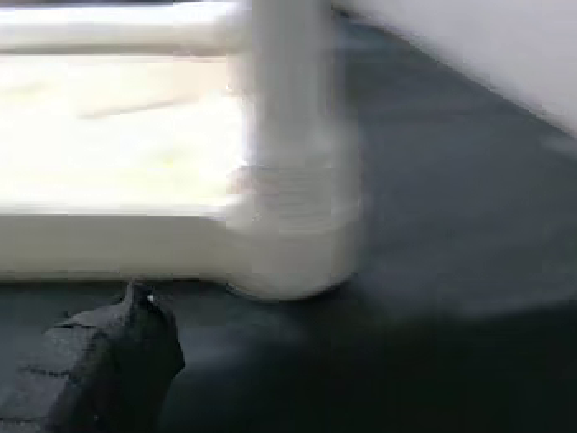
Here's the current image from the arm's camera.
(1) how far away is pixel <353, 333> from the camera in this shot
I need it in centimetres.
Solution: 26.1cm
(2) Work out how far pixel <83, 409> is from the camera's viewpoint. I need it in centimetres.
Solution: 7.4cm
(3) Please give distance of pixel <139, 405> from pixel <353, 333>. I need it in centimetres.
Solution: 17.8cm
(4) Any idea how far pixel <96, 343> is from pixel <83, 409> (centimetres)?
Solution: 0.9cm
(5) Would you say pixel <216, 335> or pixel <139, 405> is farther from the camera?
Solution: pixel <216, 335>
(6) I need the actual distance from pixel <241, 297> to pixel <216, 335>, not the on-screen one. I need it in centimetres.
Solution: 2.6cm
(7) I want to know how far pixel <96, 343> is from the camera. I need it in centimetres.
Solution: 8.1cm
